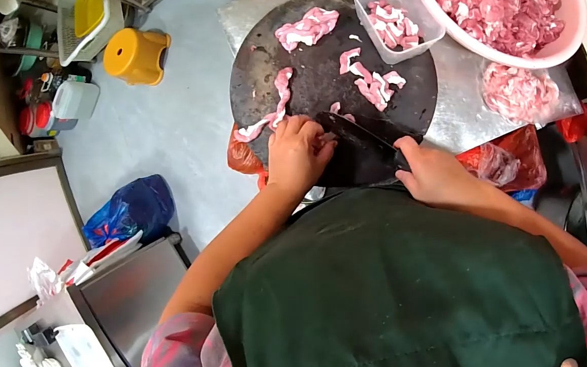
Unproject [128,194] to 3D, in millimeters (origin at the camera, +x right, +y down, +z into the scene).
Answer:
(-744, 31, 1260)

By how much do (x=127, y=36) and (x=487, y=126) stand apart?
150.3cm

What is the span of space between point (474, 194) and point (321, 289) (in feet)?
0.780

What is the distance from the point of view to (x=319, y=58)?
1.621 ft

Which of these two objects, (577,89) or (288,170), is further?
(577,89)

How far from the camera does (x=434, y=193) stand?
1.132 feet

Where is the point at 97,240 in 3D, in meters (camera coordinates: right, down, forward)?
(-0.942, 0.237, 1.256)

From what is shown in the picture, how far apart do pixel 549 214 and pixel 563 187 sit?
0.609 feet

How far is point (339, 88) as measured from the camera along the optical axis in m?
0.495

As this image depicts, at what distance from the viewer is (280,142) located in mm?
447

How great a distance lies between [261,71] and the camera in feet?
1.715

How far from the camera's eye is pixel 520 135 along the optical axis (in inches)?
29.79

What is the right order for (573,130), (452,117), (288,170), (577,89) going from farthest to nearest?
(577,89) > (573,130) > (452,117) > (288,170)

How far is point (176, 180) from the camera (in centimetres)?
147.6

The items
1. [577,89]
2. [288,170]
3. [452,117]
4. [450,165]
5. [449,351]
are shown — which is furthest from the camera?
[577,89]

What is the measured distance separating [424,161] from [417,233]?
0.168 m

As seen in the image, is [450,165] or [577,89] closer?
[450,165]

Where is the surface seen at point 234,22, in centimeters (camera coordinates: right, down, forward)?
(-12.4, -31.6, 55.0)

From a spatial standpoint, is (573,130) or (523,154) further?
(523,154)

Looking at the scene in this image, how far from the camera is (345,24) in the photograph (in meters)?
0.484

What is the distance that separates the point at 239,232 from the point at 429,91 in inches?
14.39

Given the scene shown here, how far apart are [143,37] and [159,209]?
826 millimetres

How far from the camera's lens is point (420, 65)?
0.462 m
